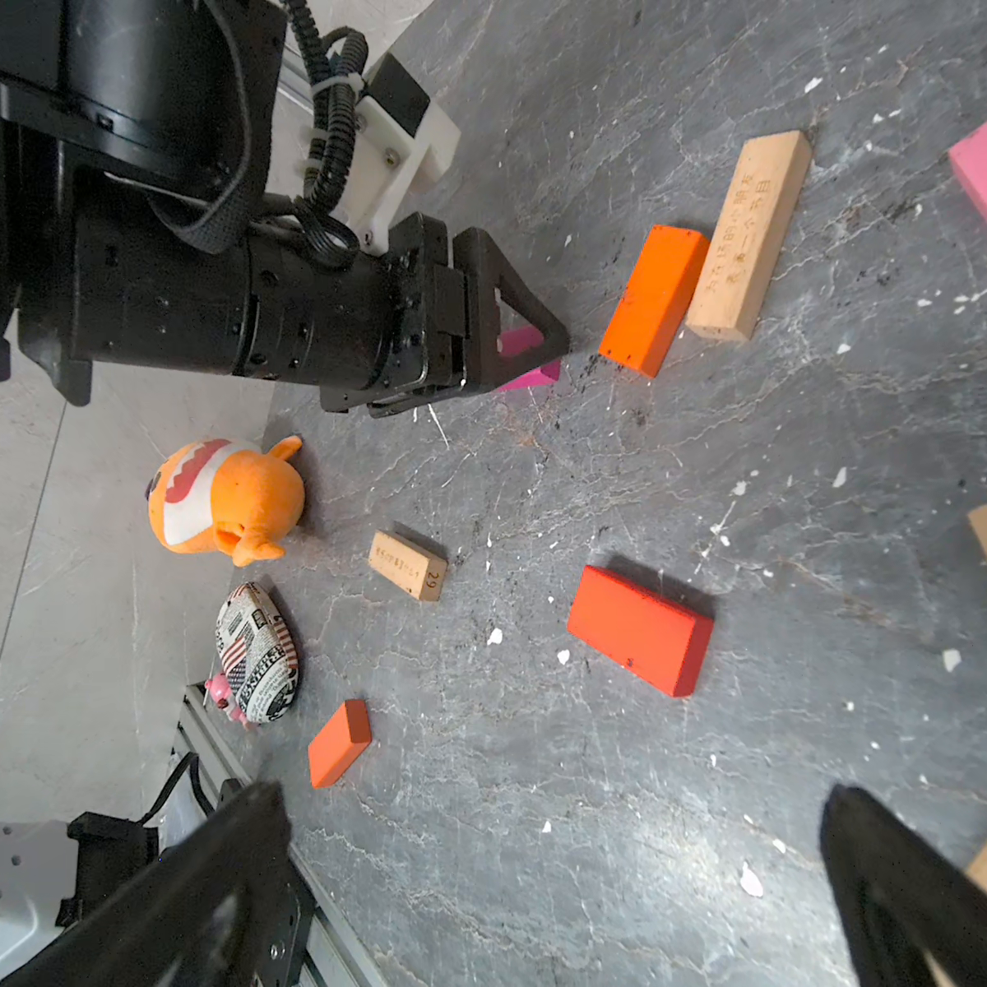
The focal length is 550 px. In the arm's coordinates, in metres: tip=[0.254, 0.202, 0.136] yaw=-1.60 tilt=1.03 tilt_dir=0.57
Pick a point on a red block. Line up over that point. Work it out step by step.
Red block: pixel (627, 622)
Going straight down, the gripper lands at: (828, 755)
Gap right in the image ≈ -0.068 m
Gap up in the image ≈ 0.043 m
Image right, in the arm's axes = (cos(yaw), sin(yaw)) = (cos(-1.60), sin(-1.60)) = (-0.029, -1.000)
Image up, in the arm's axes = (-sin(yaw), cos(yaw)) = (1.000, -0.029)
Move = gap right × image right + gap up × image up = -0.068 × (-0.029, -1.000) + 0.043 × (1.000, -0.029) = (0.045, 0.067) m
Goal = tip + move = (0.254, 0.202) + (0.045, 0.067) = (0.299, 0.269) m
Length of the move = √(0.045² + 0.067²) = 0.081 m
Lined up before the move (within 0.02 m)? 0.081 ≥ 0.02, so no
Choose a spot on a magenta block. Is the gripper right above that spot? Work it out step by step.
Magenta block: pixel (544, 378)
Going straight down, the gripper lands at: (828, 755)
Gap right in the image ≈ -0.125 m
Gap up in the image ≈ 0.172 m
Image right, in the arm's axes = (cos(yaw), sin(yaw)) = (cos(-1.60), sin(-1.60)) = (-0.029, -1.000)
Image up, in the arm's axes = (-sin(yaw), cos(yaw)) = (1.000, -0.029)
Move = gap right × image right + gap up × image up = -0.125 × (-0.029, -1.000) + 0.172 × (1.000, -0.029) = (0.176, 0.120) m
Goal = tip + move = (0.254, 0.202) + (0.176, 0.120) = (0.430, 0.322) m
Length of the move = √(0.176² + 0.120²) = 0.213 m
Lined up (within 0.02 m)? 0.213 ≥ 0.02, so no
